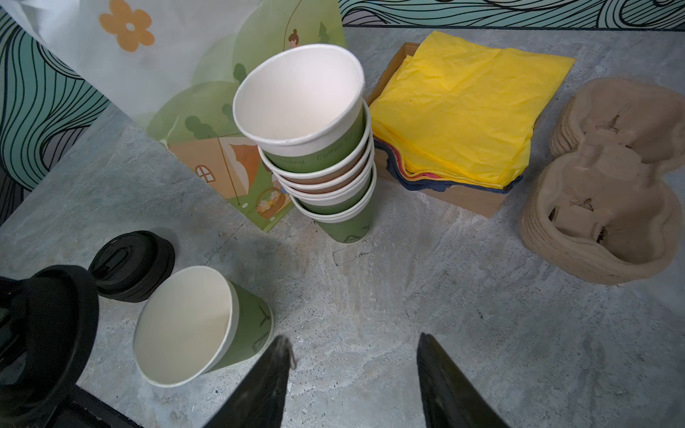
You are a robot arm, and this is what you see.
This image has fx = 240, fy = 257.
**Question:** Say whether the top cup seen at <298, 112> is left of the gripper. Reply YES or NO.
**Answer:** YES.

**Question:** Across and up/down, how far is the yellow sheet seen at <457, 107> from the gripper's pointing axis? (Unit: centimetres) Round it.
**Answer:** Move 15 cm to the right and 6 cm up.

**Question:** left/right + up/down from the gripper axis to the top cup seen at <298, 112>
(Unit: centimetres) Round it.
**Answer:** In the gripper's frame, pointing the fingers straight at the top cup seen at <298, 112> calls for a shift of 4 cm to the left and 7 cm up.

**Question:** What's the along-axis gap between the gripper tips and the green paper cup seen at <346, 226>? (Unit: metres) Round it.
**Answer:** It's 0.16 m.

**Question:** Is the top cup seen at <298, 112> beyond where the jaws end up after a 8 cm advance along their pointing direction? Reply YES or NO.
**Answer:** YES.

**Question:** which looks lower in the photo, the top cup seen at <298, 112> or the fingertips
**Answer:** The fingertips are lower in the photo.

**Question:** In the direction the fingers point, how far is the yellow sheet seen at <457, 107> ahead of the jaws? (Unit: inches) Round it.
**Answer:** Looks like 12 in.

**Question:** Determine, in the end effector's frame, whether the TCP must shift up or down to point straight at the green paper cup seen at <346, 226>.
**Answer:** You'd move down.

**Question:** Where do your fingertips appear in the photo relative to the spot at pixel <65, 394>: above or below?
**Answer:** The fingertips appear above the spot at pixel <65, 394> in the photo.

